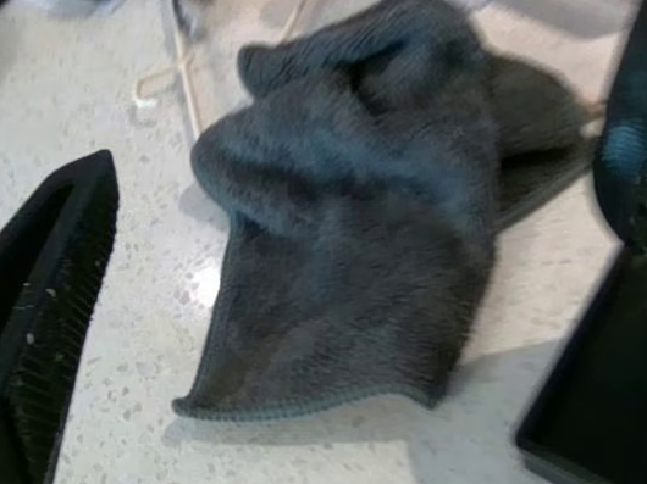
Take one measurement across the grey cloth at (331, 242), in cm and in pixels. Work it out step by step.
True span ≈ 17.7 cm
Endpoints: (233, 419), (462, 8)
Span in pixels = √((462 − 233)² + (419 − 8)²) = 470 px
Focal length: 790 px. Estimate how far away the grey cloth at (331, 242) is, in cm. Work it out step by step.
Distance = focal length × true span / span in pixels = 790 × 17.7 / 470 = 29.8 cm
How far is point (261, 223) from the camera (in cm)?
31.8
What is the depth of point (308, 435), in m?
0.26
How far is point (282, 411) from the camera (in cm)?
25.7
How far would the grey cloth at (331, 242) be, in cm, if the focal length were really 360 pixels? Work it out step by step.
Distance = focal length × true span / span in pixels = 360 × 17.7 / 470 = 13.6 cm
